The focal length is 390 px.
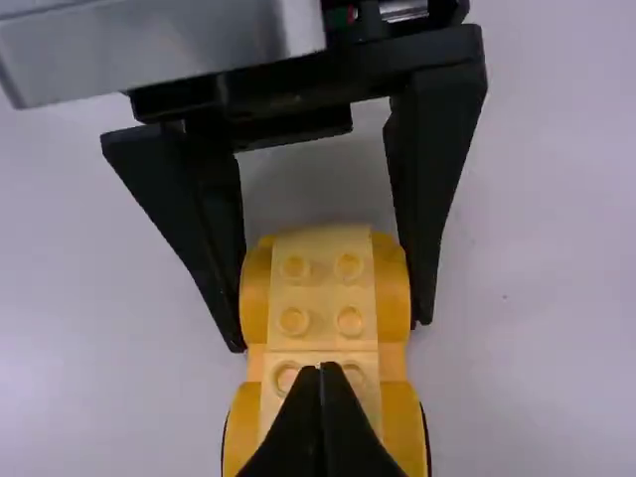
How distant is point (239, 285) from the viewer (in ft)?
0.41

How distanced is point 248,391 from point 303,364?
0.064 ft

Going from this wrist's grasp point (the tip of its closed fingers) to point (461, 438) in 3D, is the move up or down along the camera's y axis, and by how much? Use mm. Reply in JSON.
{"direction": "down", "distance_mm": 30}

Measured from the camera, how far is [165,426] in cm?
13.7

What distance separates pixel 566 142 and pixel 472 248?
72 mm

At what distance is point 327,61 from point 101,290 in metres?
0.13

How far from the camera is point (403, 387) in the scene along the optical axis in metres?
0.11

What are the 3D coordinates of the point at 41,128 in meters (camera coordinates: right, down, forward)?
(-0.148, -0.061, 0.206)

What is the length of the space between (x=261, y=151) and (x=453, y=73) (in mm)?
113

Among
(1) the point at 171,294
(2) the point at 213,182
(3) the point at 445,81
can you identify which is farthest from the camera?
(1) the point at 171,294

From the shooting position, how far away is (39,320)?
0.16m

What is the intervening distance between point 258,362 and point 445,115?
0.282 feet

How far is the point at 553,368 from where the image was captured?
135mm

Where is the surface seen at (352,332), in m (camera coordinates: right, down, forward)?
(0.009, 0.025, 0.108)

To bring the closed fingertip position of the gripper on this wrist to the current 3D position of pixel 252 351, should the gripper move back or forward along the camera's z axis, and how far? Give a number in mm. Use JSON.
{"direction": "forward", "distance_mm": 25}

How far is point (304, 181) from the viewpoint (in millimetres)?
177

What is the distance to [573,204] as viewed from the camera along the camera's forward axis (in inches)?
6.36

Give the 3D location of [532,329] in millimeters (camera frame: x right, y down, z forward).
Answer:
(78, 32, 141)

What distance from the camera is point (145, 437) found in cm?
13.6

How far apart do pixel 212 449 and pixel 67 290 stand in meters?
0.09

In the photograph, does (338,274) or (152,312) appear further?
(152,312)

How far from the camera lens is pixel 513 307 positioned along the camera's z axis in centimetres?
14.5

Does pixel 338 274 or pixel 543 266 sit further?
pixel 543 266

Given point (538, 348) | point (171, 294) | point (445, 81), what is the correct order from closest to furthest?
1. point (445, 81)
2. point (538, 348)
3. point (171, 294)

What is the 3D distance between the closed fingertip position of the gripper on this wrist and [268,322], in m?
0.03

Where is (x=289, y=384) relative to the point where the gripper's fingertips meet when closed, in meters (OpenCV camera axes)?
(-0.009, 0.004, 0.011)
